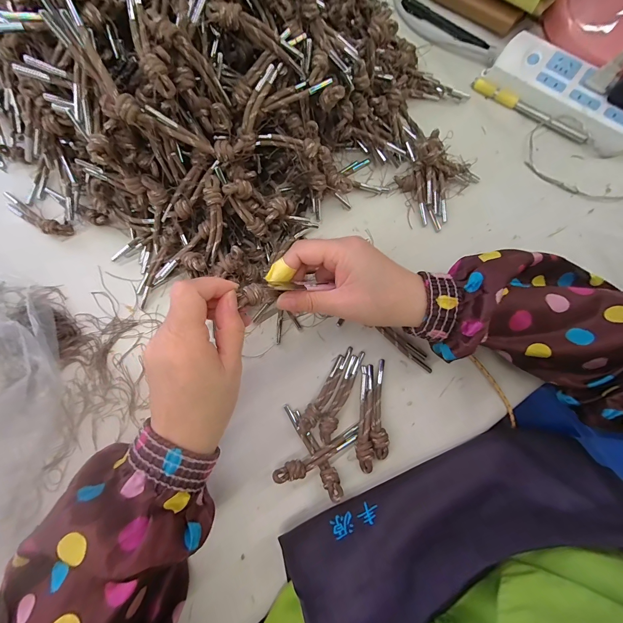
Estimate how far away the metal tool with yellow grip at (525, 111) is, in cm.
38.6
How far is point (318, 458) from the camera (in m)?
0.274
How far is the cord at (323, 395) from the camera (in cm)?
29.5
